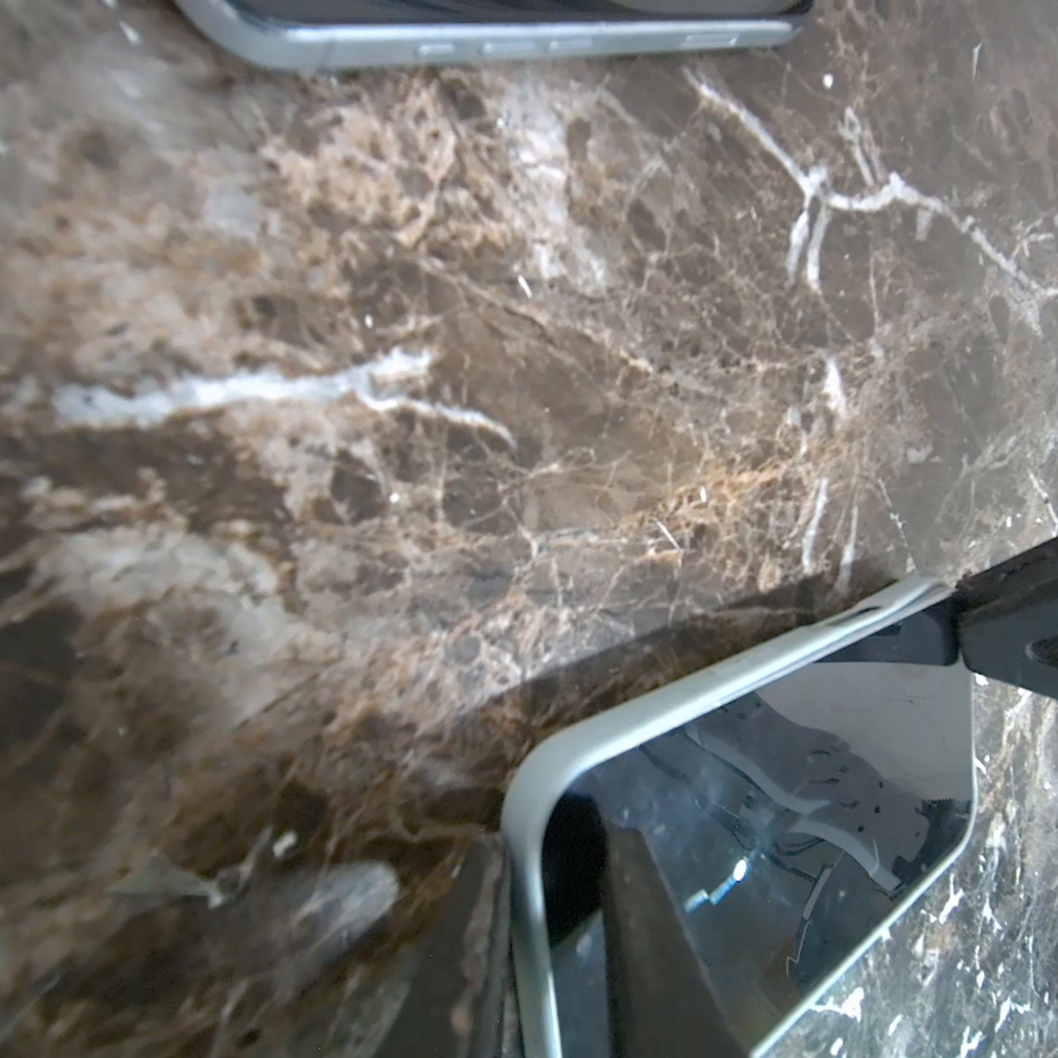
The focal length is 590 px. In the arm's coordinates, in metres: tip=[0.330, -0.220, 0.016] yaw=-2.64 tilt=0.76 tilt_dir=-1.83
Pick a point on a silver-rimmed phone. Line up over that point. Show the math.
Silver-rimmed phone: pixel (518, 34)
Going straight down, the gripper lands at: (549, 872)
Offset right in the image ≈ -0.006 m
Offset up in the image ≈ 0.126 m
Image right, in the arm's axes = (cos(yaw), sin(yaw)) = (cos(-2.64), sin(-2.64)) = (-0.877, -0.481)
Image up, in the arm's axes = (-sin(yaw), cos(yaw)) = (0.481, -0.877)
Move = offset right × image right + offset up × image up = -0.006 × (-0.877, -0.481) + 0.126 × (0.481, -0.877) = (0.066, -0.108) m
Goal = tip + move = (0.330, -0.220) + (0.066, -0.108) = (0.396, -0.328) m
Length of the move = √(0.066² + (-0.108)²) = 0.127 m
Lined up before moving (within 0.02 m)? 0.127 ≥ 0.02, so no
